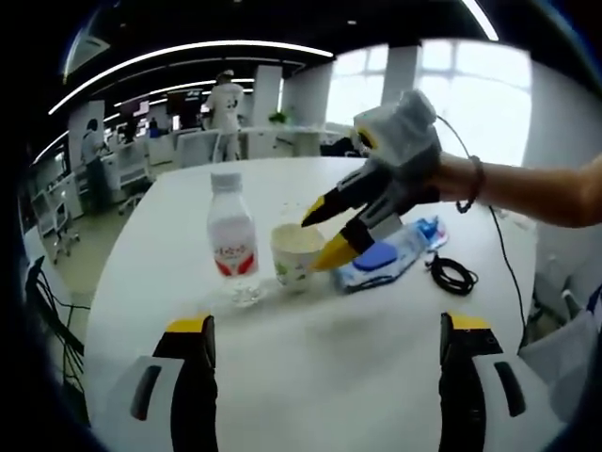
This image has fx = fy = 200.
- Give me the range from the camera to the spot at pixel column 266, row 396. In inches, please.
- 5.9 inches.
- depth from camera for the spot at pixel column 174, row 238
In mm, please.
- 344 millimetres.
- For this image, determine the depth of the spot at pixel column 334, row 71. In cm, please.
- 349.5 centimetres.
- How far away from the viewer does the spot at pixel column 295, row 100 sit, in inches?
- 201.0 inches.
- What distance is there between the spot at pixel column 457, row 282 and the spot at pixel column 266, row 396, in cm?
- 35.9 centimetres.
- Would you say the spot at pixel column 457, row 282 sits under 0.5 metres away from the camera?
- Yes.
